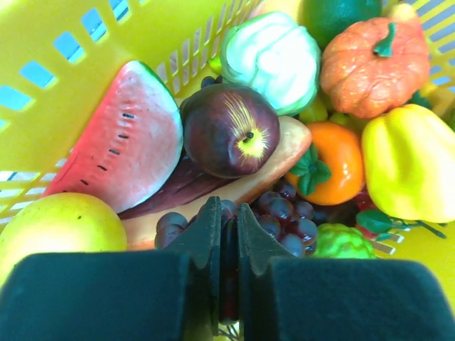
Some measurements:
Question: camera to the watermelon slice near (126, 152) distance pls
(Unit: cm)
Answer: 20.5

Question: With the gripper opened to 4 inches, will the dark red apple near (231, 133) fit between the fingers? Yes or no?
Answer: Yes

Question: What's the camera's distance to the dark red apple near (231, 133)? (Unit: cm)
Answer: 19.3

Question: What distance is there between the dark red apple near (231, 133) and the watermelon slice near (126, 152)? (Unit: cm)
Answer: 7.9

